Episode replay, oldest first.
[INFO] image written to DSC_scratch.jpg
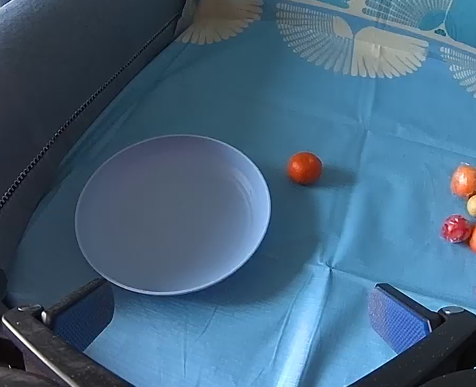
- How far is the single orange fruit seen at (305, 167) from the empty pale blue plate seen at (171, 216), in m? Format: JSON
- {"value_m": 0.151}
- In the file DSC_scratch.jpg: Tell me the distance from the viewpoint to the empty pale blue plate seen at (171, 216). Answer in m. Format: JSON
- {"value_m": 0.400}
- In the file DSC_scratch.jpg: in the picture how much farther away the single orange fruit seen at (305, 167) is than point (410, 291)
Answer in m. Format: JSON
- {"value_m": 0.077}
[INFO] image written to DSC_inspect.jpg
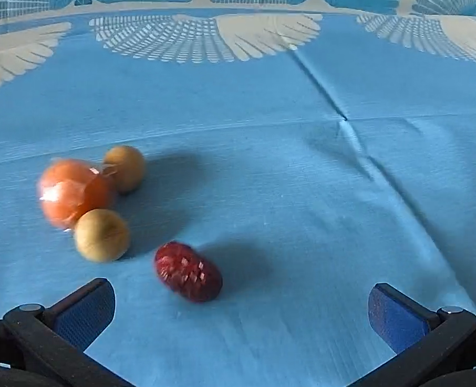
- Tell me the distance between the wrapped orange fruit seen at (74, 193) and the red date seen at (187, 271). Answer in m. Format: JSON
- {"value_m": 0.069}
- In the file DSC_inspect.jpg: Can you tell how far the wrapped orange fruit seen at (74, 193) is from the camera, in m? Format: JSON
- {"value_m": 0.182}
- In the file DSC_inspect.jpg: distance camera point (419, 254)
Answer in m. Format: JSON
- {"value_m": 0.187}
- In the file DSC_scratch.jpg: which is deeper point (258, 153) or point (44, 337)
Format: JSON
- {"value": "point (258, 153)"}
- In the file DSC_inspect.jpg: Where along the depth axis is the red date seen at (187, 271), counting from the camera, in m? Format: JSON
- {"value_m": 0.164}
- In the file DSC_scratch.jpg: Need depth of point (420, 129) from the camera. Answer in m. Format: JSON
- {"value_m": 0.482}
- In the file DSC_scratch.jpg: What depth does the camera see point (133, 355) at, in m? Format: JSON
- {"value_m": 0.317}
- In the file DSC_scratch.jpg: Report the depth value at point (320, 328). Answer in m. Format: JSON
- {"value_m": 0.326}
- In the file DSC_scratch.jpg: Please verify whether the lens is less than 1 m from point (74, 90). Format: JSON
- {"value": true}
